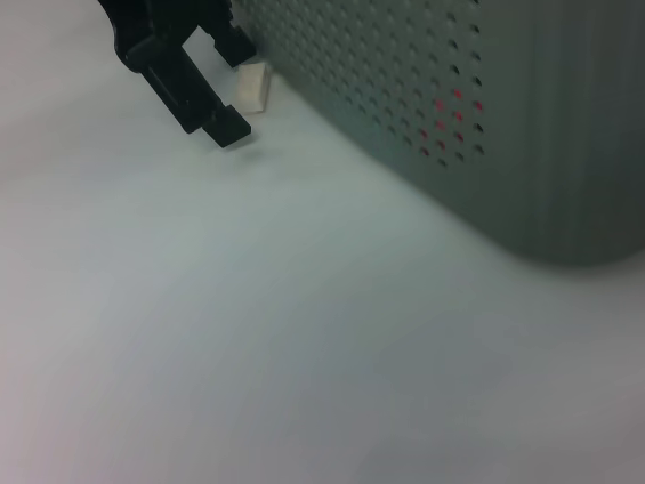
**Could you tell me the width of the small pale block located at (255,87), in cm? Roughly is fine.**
2 cm.

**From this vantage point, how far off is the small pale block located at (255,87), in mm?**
389 mm.

